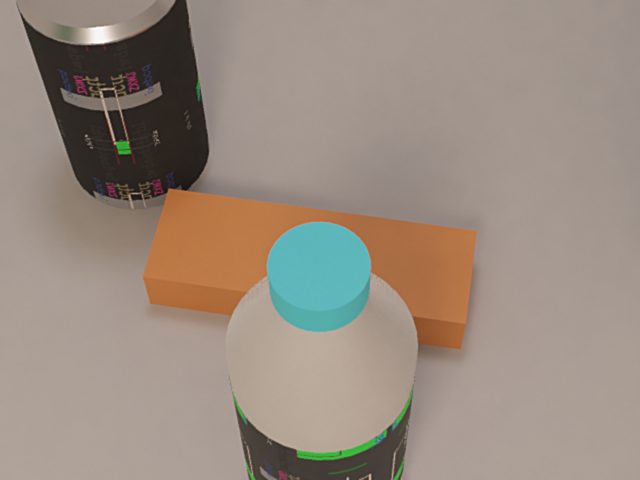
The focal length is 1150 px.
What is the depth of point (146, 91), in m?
0.469
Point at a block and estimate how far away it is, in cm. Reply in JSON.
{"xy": [242, 234], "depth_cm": 50.3}
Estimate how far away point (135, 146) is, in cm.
49.5
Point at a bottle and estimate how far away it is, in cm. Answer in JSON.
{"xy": [322, 363], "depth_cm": 34.6}
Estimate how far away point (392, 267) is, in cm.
49.3
